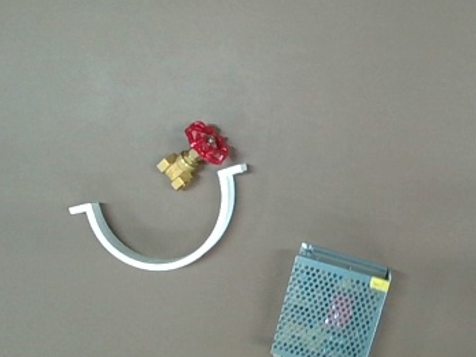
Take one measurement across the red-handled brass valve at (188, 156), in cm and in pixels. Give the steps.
Actual size ≈ 7.0 cm
Edge pixels: (166, 174), (218, 133)
Size in the image = √((218 − 166)² + (174 − 133)²) = 66 px
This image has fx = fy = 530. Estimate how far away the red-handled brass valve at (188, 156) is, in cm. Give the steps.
Distance = focal length × actual size ÷ size in the image = 530 × 7.0 ÷ 66 = 56.2 cm
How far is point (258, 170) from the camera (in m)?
0.57
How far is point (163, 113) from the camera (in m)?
0.58
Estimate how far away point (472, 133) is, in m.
0.55
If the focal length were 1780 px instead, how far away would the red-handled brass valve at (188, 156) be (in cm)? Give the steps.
Distance = focal length × actual size ÷ size in the image = 1780 × 7.0 ÷ 66 = 188.8 cm
